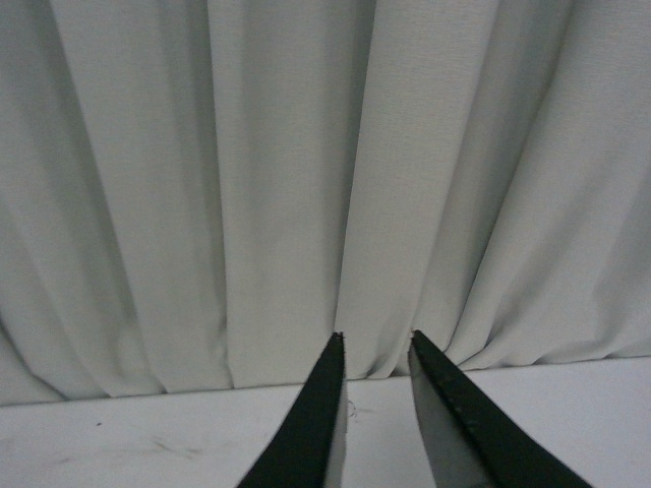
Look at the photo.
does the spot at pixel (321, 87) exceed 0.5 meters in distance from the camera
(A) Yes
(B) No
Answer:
B
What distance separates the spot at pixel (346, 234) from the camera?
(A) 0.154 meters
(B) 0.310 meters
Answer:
B
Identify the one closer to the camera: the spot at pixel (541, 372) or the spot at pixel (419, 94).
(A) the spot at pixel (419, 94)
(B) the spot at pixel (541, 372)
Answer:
A
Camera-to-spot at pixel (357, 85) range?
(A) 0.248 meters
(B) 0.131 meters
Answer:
A
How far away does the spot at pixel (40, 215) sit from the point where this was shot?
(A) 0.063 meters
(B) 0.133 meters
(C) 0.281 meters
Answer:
C
